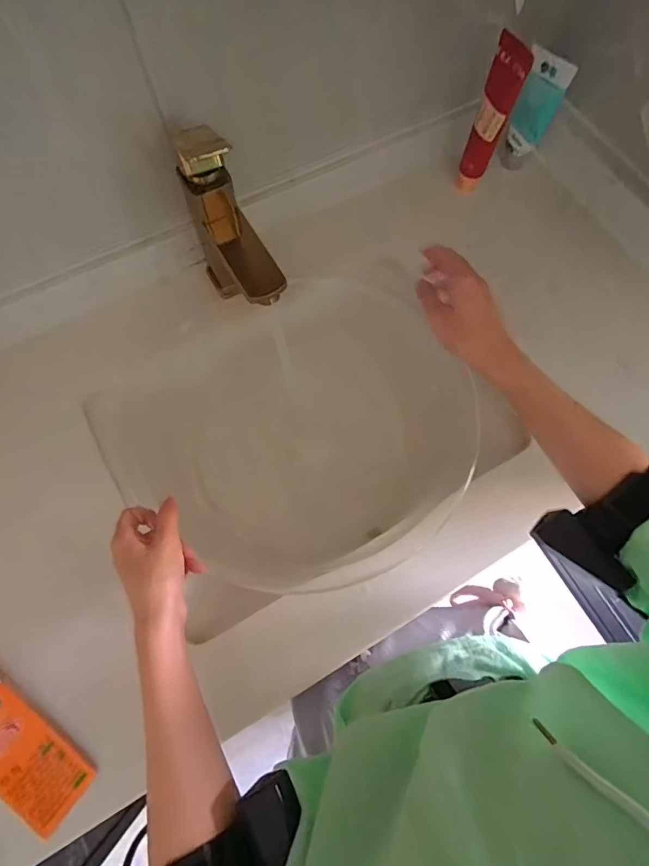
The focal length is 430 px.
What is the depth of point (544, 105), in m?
0.53
